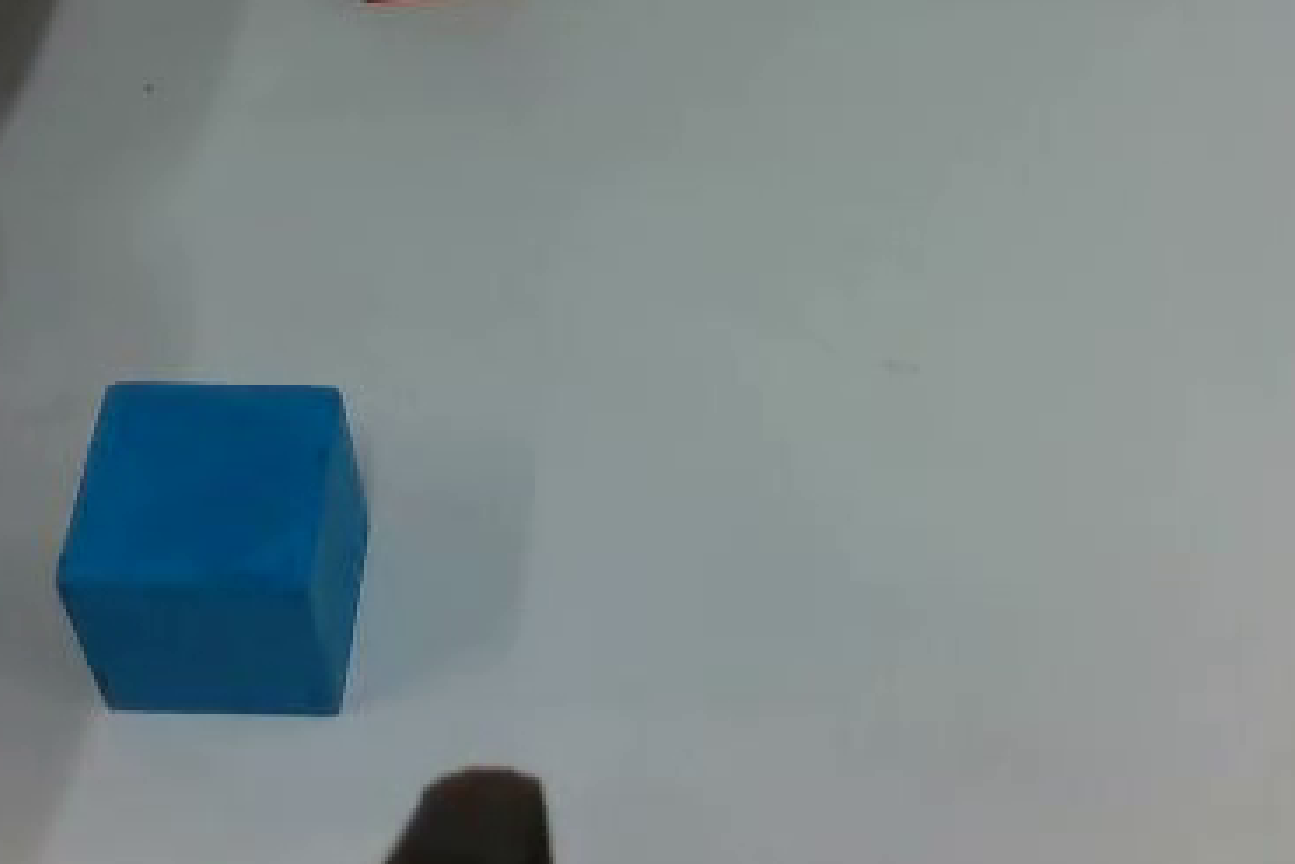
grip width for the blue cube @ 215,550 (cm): 6.4
